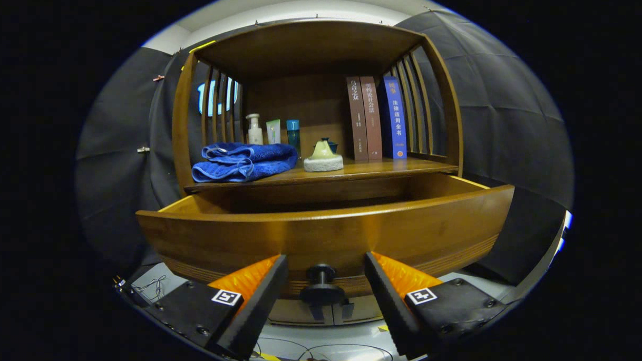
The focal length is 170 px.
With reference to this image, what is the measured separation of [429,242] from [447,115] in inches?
11.15

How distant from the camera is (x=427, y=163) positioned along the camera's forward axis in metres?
0.30

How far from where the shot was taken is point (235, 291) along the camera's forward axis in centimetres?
7.1

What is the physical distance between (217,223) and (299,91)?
0.57 meters

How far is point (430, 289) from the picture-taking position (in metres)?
0.06

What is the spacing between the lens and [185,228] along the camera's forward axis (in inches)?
5.36

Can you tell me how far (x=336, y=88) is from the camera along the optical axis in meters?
0.53

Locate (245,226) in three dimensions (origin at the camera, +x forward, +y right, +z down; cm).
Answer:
(13.2, -6.4, 4.5)

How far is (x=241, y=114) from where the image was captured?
525 mm

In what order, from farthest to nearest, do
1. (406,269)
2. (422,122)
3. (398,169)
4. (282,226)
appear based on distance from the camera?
(422,122), (398,169), (282,226), (406,269)

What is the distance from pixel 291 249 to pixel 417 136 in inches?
16.51

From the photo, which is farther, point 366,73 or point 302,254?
point 366,73

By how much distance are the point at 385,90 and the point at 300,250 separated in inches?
17.86

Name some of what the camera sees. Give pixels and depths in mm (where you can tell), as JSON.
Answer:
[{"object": "black knob", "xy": [321, 277]}, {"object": "wooden drawer", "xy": [322, 237], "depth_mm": 133}, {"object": "folded blue towel", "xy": [243, 162], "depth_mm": 262}, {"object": "countertop", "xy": [365, 170], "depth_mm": 277}]

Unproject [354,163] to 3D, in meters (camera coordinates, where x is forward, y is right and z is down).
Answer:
(0.373, 0.073, -0.044)

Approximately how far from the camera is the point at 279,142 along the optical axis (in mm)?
489

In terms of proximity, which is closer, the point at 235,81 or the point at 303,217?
the point at 303,217

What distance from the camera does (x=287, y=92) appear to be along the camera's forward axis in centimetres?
53.4
